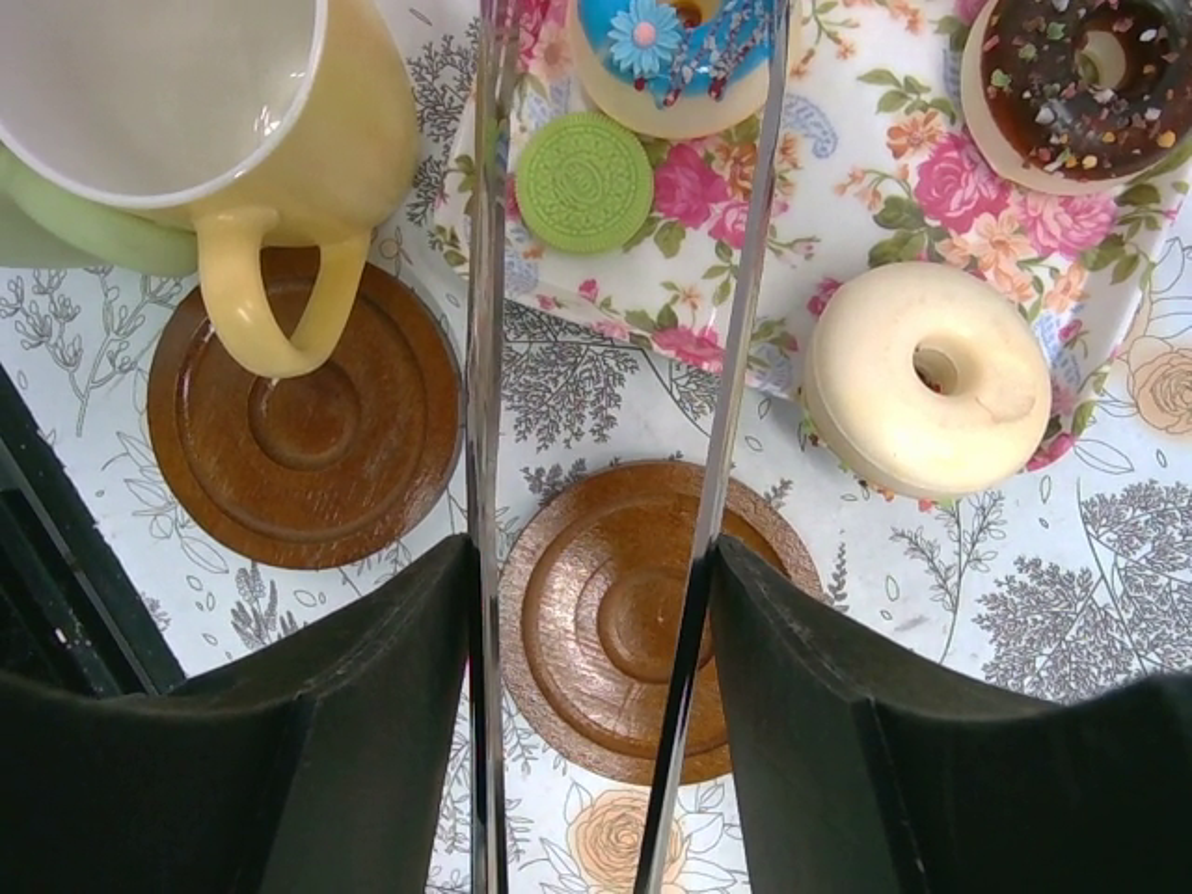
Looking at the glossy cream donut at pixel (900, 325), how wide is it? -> 6.6 centimeters.
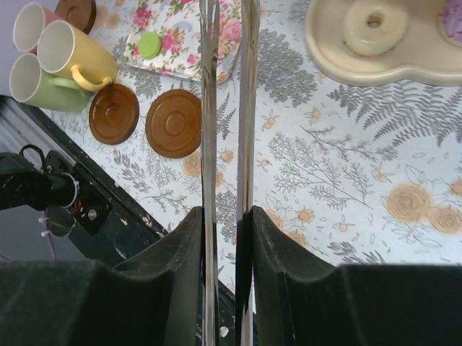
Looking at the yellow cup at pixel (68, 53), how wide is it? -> 7.6 centimeters.
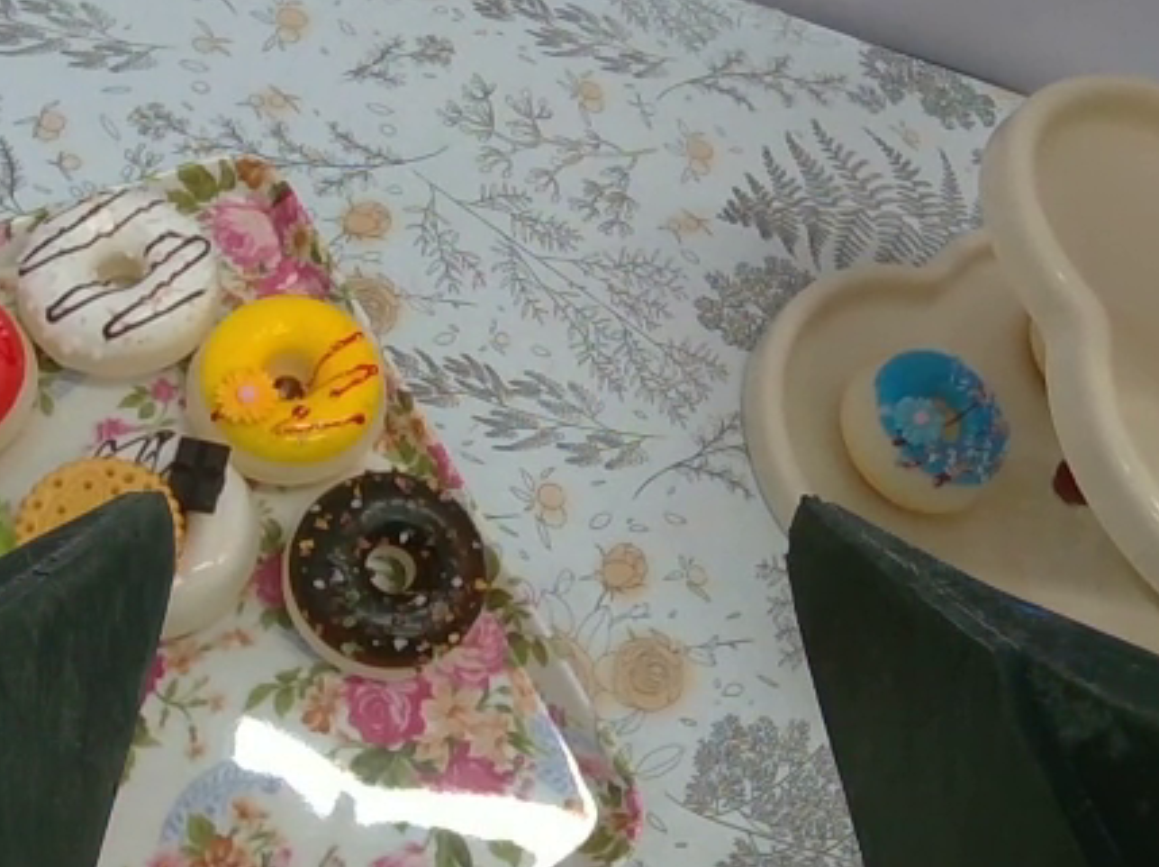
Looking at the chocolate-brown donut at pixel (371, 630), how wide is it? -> 6.5 centimeters.
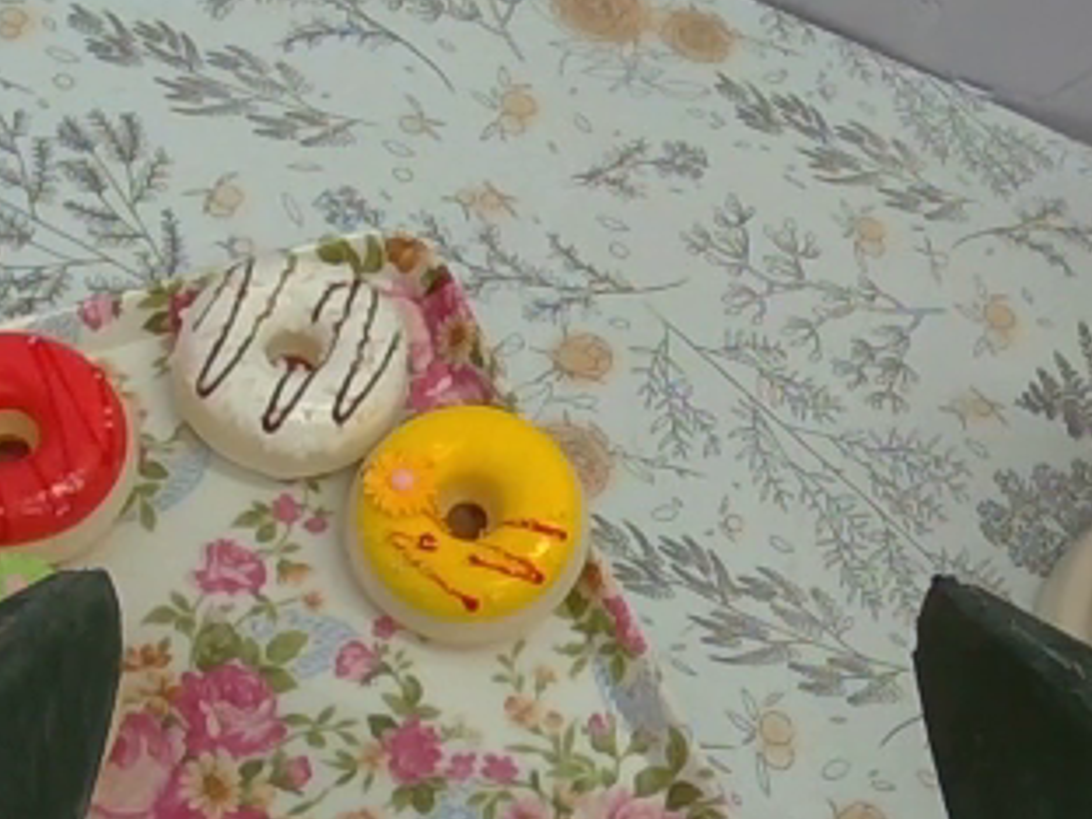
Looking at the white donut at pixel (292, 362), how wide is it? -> 6.6 centimeters.
